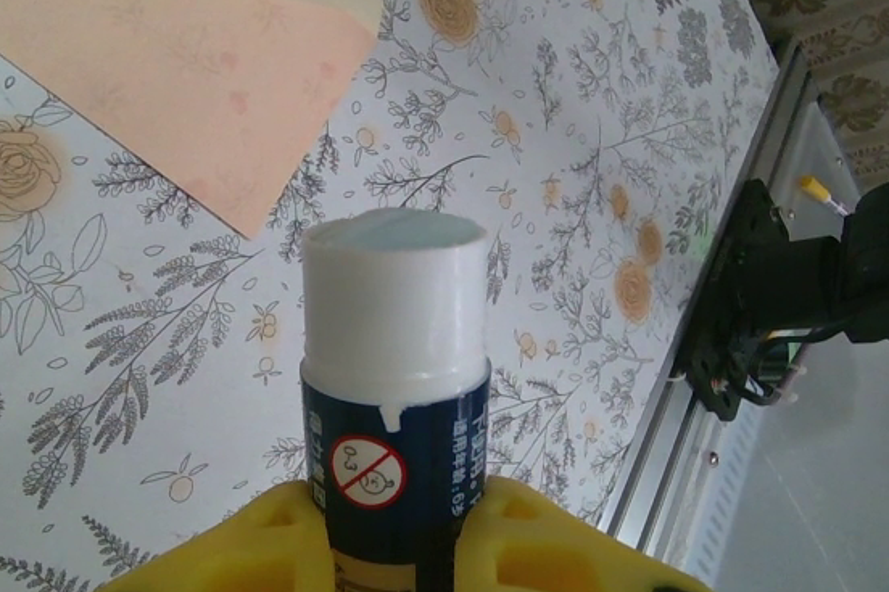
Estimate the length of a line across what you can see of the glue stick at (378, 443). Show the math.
True span ≈ 2.2 cm
Opposite edges: (308, 443), (485, 443)
Span in pixels = 485 - 308 = 177 px
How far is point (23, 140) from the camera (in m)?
0.194
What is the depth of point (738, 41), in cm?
52.7
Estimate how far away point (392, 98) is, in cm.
28.7
